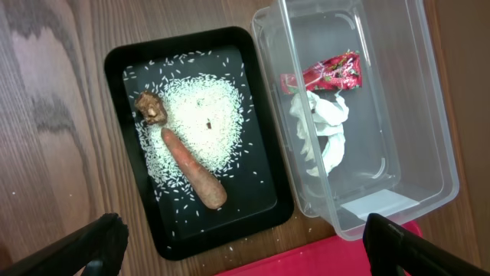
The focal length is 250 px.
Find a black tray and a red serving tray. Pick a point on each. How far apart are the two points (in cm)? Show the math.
Black tray: pixel (257, 207), depth ≈ 37.2 cm
Red serving tray: pixel (334, 257), depth ≈ 39.9 cm
Offset in the image plane ≈ 15.3 cm
Depth offset = 39.9 - 37.2 = 2.7 cm
Straight-line distance = √(offset in the image plane² + depth offset²) = √(15.3² + 2.7²) = 15.5 cm
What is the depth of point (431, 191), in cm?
33.7
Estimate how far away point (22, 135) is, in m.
0.31
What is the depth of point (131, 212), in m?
0.34
